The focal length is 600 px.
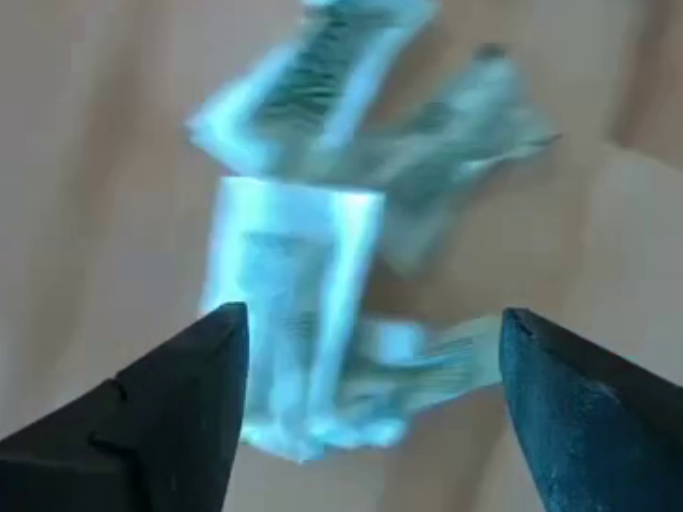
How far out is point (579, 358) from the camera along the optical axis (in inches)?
3.37

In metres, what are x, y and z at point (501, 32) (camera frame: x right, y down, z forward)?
(0.043, -0.060, 0.160)

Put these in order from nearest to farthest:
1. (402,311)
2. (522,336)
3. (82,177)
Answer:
(522,336) → (82,177) → (402,311)

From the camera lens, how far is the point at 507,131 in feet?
0.516

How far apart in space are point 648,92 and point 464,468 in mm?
118

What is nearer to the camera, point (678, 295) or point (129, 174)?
point (129, 174)

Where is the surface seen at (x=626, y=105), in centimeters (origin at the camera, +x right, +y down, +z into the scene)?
(8.1, -4.3, 17.1)

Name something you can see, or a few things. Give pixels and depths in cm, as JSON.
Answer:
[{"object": "sachets", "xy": [294, 296], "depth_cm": 14.1}]

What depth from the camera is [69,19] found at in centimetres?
13.3

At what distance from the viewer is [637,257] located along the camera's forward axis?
0.569ft

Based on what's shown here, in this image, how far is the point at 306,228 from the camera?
140 mm

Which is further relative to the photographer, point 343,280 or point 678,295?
point 678,295

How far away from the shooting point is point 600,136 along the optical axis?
0.555 feet

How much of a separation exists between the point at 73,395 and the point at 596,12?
16.9cm

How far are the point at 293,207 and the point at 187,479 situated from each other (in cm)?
7.7

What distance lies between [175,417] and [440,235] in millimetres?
101

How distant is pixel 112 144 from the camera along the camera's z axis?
0.136 meters

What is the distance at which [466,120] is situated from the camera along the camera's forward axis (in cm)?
15.4
